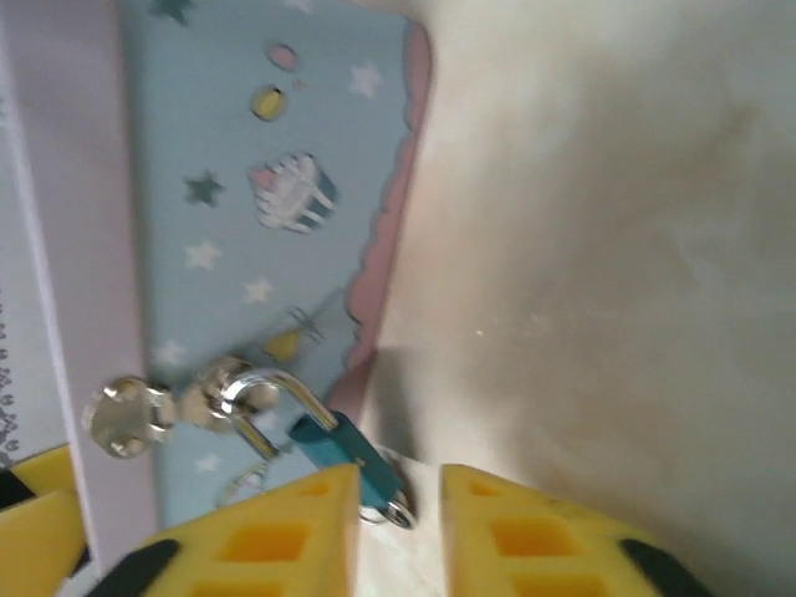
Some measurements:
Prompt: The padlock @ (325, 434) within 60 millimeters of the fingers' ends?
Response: Yes

